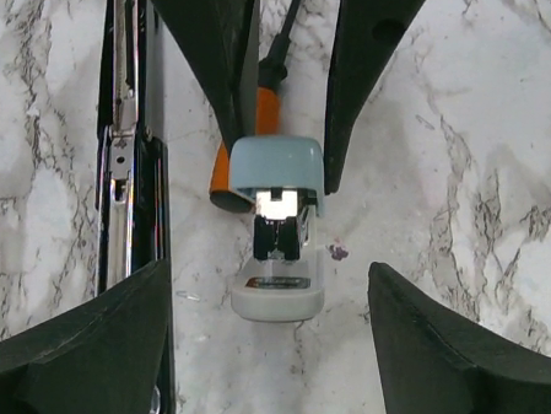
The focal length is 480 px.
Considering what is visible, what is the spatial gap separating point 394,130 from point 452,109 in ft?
0.118

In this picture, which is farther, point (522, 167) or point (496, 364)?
point (522, 167)

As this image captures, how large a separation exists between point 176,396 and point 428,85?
0.212 metres

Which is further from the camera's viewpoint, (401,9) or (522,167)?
(522,167)

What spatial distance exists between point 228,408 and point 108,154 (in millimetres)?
133

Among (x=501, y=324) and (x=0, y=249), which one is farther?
(x=0, y=249)

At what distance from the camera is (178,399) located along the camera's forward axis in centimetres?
22.2

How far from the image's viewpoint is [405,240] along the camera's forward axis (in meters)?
0.243

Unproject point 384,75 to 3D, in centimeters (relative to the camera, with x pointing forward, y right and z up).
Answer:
(27.5, 6.3, 7.5)

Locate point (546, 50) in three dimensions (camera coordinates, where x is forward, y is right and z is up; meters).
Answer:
(0.278, 0.160, 0.092)

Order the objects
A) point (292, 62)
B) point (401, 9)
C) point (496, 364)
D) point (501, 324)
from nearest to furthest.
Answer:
point (496, 364), point (401, 9), point (501, 324), point (292, 62)

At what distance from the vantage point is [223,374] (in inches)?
8.87

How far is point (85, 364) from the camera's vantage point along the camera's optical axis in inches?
3.49

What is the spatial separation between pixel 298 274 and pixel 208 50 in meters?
0.069

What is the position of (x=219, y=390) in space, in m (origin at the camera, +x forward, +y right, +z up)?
(0.223, -0.026, -0.085)

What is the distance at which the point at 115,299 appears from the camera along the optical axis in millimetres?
112

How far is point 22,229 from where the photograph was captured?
25.2cm

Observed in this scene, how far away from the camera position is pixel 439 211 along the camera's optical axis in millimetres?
248

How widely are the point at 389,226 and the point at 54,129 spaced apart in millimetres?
190

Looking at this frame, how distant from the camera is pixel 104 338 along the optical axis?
0.098m

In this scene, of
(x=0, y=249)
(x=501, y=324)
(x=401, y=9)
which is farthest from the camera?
(x=0, y=249)

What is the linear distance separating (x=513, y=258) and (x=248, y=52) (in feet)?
0.554

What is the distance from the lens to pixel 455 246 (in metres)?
0.242
